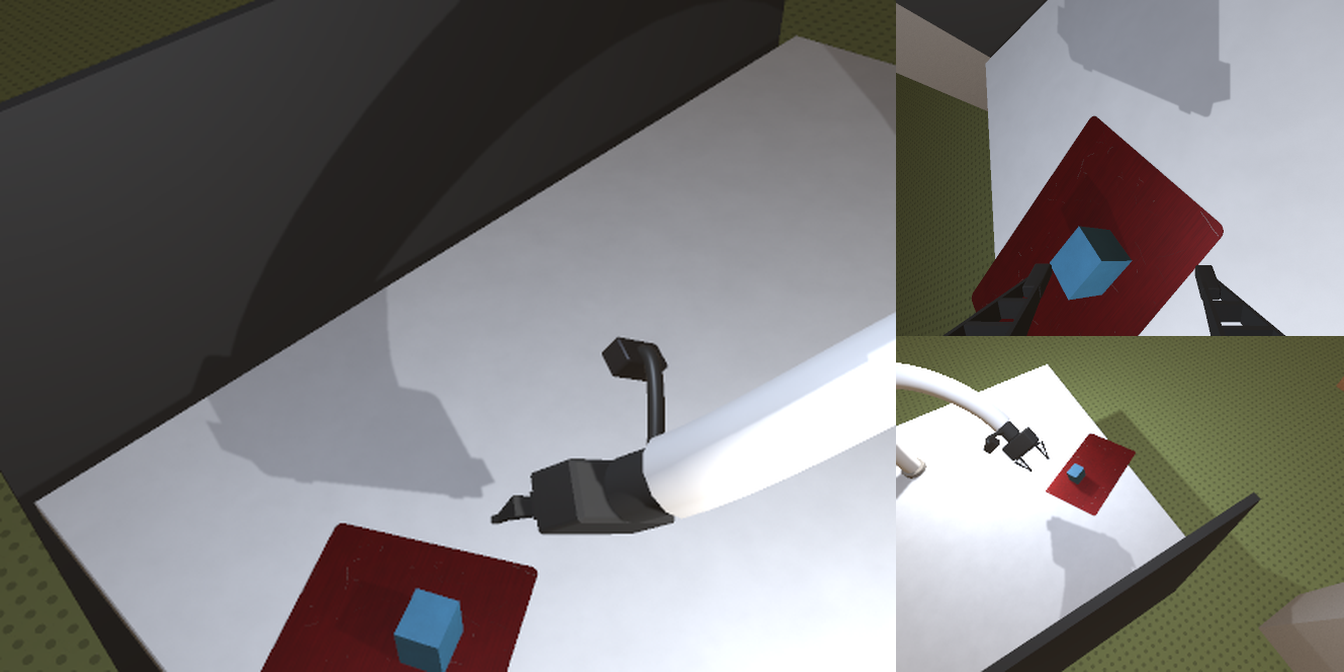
whats closer to the camera the block seen at column 1089, row 262 or the surface at column 1114, row 238
Tell me briefly. The block seen at column 1089, row 262.
Tell me the distance from the camera to the surface at column 930, row 65. Tell me briefly. Estimated at 111.7 centimeters.
please estimate depth for the surface at column 1305, row 267
Tell me briefly. Around 21.3 centimeters.
